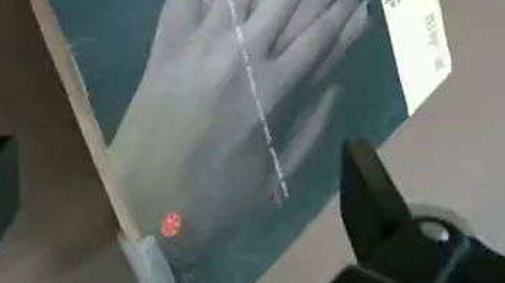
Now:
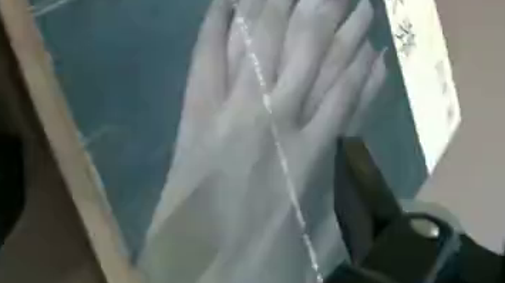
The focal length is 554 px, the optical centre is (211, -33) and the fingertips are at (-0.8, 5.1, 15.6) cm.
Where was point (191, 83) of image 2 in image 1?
[165, 10]
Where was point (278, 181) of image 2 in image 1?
[247, 102]
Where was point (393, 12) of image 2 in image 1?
out of view
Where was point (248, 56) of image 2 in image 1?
out of view
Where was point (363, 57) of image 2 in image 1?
[343, 4]
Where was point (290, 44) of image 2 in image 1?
out of view
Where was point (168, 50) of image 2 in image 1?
out of view
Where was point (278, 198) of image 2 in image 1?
[246, 115]
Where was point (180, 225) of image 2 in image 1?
[150, 121]
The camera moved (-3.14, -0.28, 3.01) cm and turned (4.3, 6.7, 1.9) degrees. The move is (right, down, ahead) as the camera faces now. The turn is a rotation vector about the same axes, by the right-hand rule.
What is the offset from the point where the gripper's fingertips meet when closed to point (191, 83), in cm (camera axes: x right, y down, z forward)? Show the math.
Same point in image 1: (165, 10)
Lens distortion: small
With the camera's turn undone = (165, 10) rotated by (-4.3, -6.7, -1.9) degrees = (100, 56)
Shift in x = 100 - 191 = -91 px
Pixels from centre = 100 - 211 = -111 px
Depth = (focal length * move right - pixels from centre * move ahead) / shift = (554 * (-3.14) - (-111) * 3.01) / (-91) = (-1739.56 - (-334.11)) / (-91) = -1405.45 / (-91) = 15.4 cm
Right of the camera = (x - centre x) * depth / focal length = (191 - 211) * 15.4 / 554 = -0.6 cm
Down from the camera = (y - centre y) * depth / focal length = (83 - (-33)) * 15.4 / 554 = 3.2 cm
From the fingertips = (right, down, depth) - fingertips = (-0.6, 3.2, 15.4) - (-0.8, 5.1, 15.6) = (0.2, -1.9, -0.2) cm
Is that point where the fingertips would close? no
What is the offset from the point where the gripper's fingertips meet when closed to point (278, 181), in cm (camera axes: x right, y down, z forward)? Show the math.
Same point in image 1: (247, 102)
Lens distortion: small
With the camera's turn undone = (247, 102) rotated by (-4.3, -6.7, -1.9) degrees = (187, 147)
Shift in x = 187 - 278 = -91 px
Pixels from centre = 187 - 211 = -24 px
Depth = (focal length * move right - pixels from centre * move ahead) / shift = (554 * (-3.14) - (-24) * 3.01) / (-91) = (-1739.56 - (-72.24)) / (-91) = -1667.32 / (-91) = 18.3 cm
Right of the camera = (x - centre x) * depth / focal length = (278 - 211) * 18.3 / 554 = 2.2 cm
Down from the camera = (y - centre y) * depth / focal length = (181 - (-33)) * 18.3 / 554 = 7.1 cm
From the fingertips = (right, down, depth) - fingertips = (2.2, 7.1, 18.3) - (-0.8, 5.1, 15.6) = (3.0, 2.0, 2.7) cm
Is that point where the fingertips would close? no
